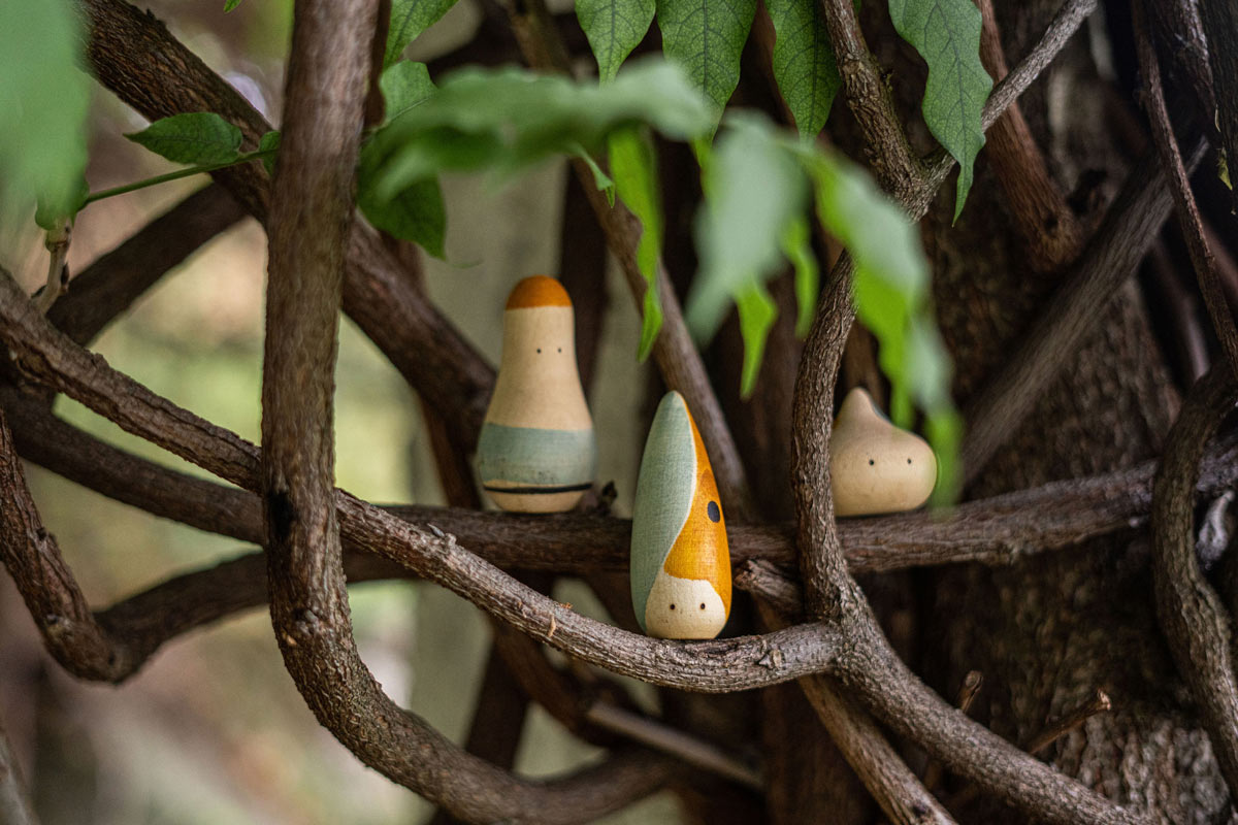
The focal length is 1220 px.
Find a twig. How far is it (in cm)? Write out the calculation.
Position in the image: (1071, 310)
Edge pixels: (965, 473), (1200, 140)
Size in the image = sqrt((1200 - 965)**2 + (473 - 140)**2) = 408 px
Actual size ~ 15.3 cm
Depth = focal length * actual size / size in the image = 1220 * 15.3 / 408 = 45.8 cm
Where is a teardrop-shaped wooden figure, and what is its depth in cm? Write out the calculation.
Position in the image: (679, 533)
Edge pixels: (671, 392), (683, 637)
Size in the image = sqrt((683 - 671)**2 + (637 - 392)**2) = 245 px
Actual size ~ 8.0 cm
Depth = focal length * actual size / size in the image = 1220 * 8.0 / 245 = 39.8 cm
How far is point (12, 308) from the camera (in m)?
0.323
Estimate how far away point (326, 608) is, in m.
0.333
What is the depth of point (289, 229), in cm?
29.0
